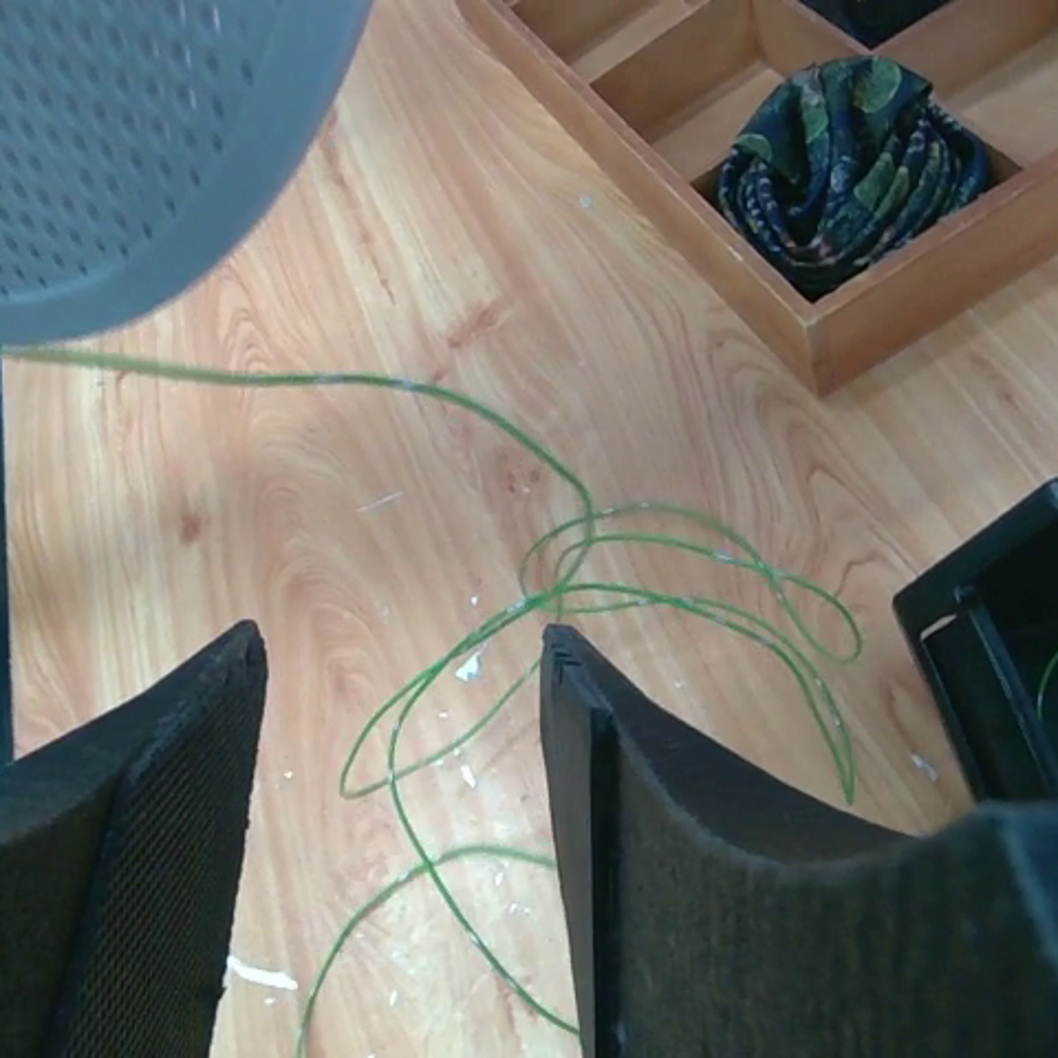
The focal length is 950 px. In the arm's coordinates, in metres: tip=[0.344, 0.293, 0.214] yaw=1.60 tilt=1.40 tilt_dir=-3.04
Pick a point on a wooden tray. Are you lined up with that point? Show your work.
Wooden tray: pixel (635, 54)
Spot straight below the gripper: (655, 862)
Gap right in the picture ≈ 0.038 m (as if seen from straight overhead; perspective puts the point's pixel left of the landing spot)
Gap up in the picture ≈ 0.330 m
Picture right, in the arm's axes = (cos(yaw), sin(yaw)) = (cos(1.60), sin(1.60)) = (-0.029, 1.000)
Picture up, in the arm's axes = (-sin(yaw), cos(yaw)) = (-1.000, -0.029)
Move = gap right × picture right + gap up × picture up = 0.038 × (-0.029, 1.000) + 0.330 × (-1.000, -0.029) = (-0.331, 0.028) m
New position = tip + move = (0.344, 0.293) + (-0.331, 0.028) = (0.013, 0.321) m
Distance to move = √((-0.331)² + 0.028²) = 0.332 m
Lined up (within 0.02 m)? 0.332 ≥ 0.02, so no
